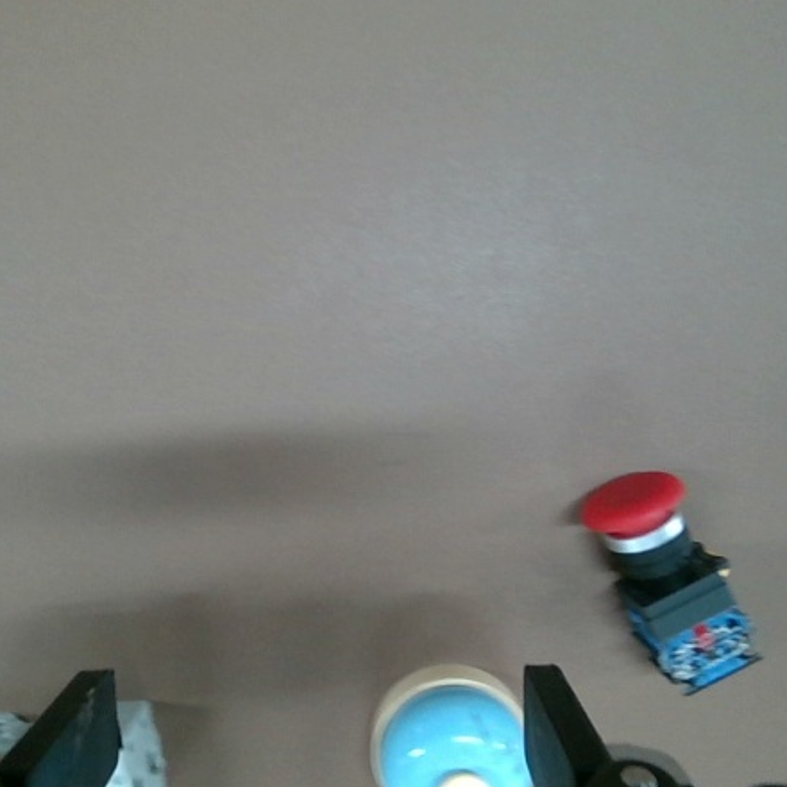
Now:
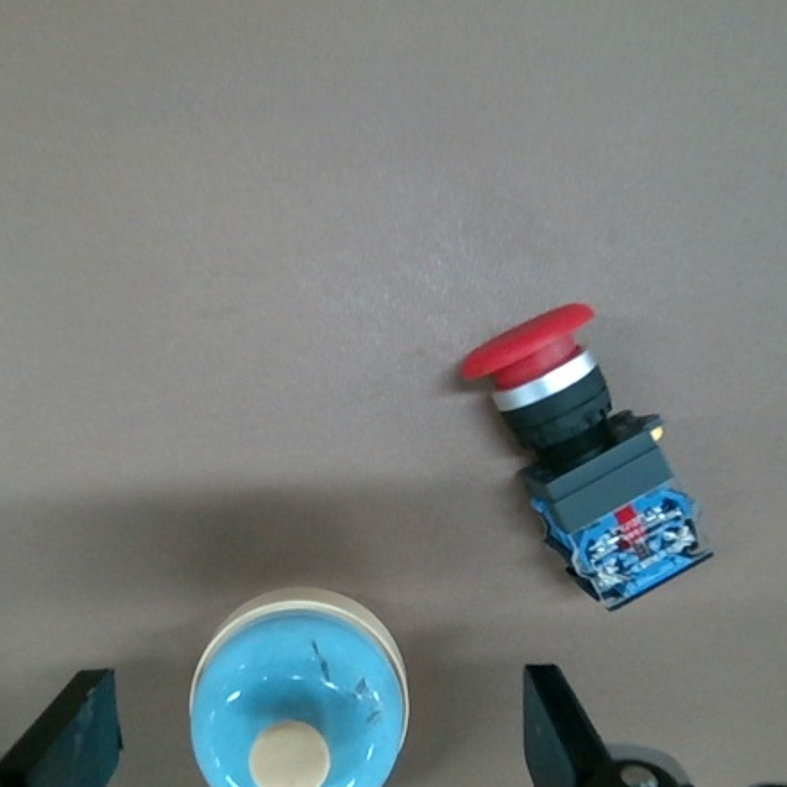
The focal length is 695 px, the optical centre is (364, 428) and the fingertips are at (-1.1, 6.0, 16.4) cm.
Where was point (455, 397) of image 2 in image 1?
[568, 528]
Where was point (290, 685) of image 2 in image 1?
[460, 746]
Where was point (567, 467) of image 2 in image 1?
[660, 595]
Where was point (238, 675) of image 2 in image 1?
[418, 737]
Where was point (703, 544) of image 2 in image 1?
[755, 649]
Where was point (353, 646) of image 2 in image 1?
[501, 716]
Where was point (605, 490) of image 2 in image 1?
[687, 614]
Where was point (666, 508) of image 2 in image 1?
[730, 625]
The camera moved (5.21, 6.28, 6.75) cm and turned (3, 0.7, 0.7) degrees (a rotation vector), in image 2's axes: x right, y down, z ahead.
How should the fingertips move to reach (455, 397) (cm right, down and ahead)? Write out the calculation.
Match in image 1: (568, 528)
Lens distortion: small
Corrected for the turn = (568, 528) rotated by (-3, -0.7, -0.7) degrees = (562, 563)
Shift in y = 563 - 397 = 166 px
Pixels from centre = 563 - 428 = 135 px
Depth = (focal length × move down - pixels from centre × move ahead) / shift = (695 × 6.28 - 135 × 6.75) / 166 = (4364.6 - 911.25) / 166 = 3453.35 / 166 = 20.8 cm
Right of the camera = (x - centre x) × depth / focal length = (455 - 364) × 20.8 / 695 = 2.7 cm
Down from the camera = (y - centre y) × depth / focal length = (397 - 428) × 20.8 / 695 = -0.9 cm
Offset = (right, down, depth) - fingertips = (2.7, -0.9, 20.8) - (-1.1, 6.0, 16.4) = (3.8, -6.9, 4.4) cm
Between the fingers? no
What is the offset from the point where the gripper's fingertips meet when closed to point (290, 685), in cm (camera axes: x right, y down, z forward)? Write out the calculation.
Match in image 1: (460, 746)
Lens distortion: small
Corrected for the turn = (460, 746) rotated by (-3, -0.7, -0.7) degrees = (458, 789)
Shift in x = 458 - 290 = 168 px
Pixels from centre = 458 - 364 = 94 px
Depth = (focal length × move right - pixels from centre × move ahead) / shift = (695 × 5.21 - 94 × 6.75) / 168 = (3620.95 - 634.5) / 168 = 2986.45 / 168 = 17.8 cm
Right of the camera = (x - centre x) × depth / focal length = (290 - 364) × 17.8 / 695 = -1.9 cm
Down from the camera = (y - centre y) × depth / focal length = (685 - 428) × 17.8 / 695 = 6.6 cm
Offset = (right, down, depth) - fingertips = (-1.9, 6.6, 17.8) - (-1.1, 6.0, 16.4) = (-0.8, 0.6, 1.4) cm
Between the fingers? maybe
